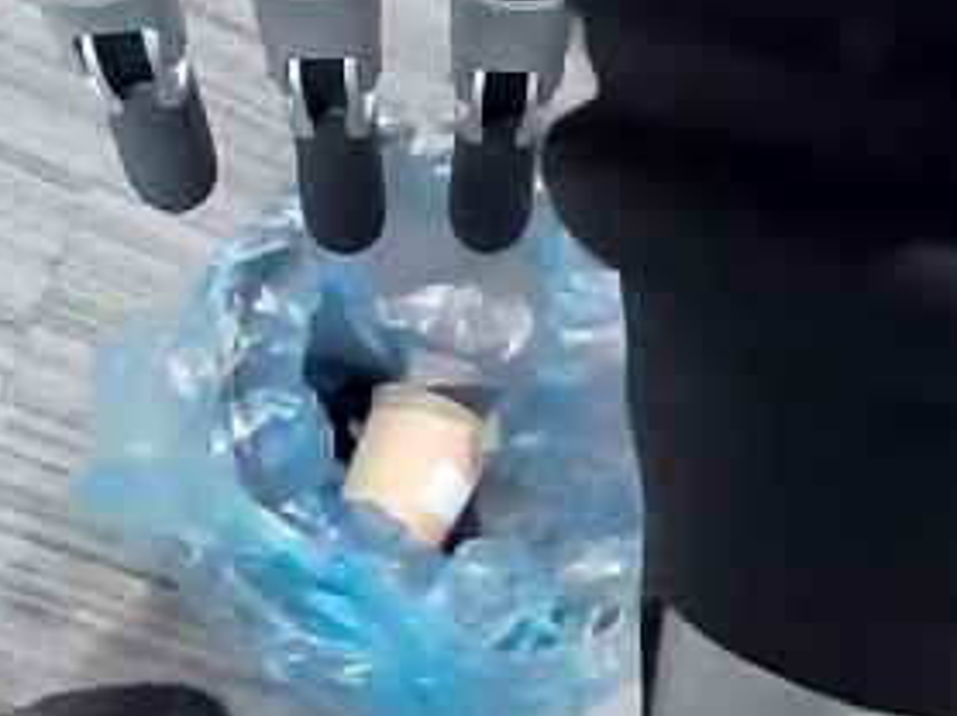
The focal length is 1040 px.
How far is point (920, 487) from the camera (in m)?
0.061
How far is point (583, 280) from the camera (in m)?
0.449
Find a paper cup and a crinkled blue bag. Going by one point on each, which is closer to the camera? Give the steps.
Paper cup: pixel (421, 449), depth ~ 58.9 cm
Crinkled blue bag: pixel (490, 641), depth ~ 36.9 cm
Depths: 36.9 < 58.9
Closer: crinkled blue bag
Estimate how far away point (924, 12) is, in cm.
4.9
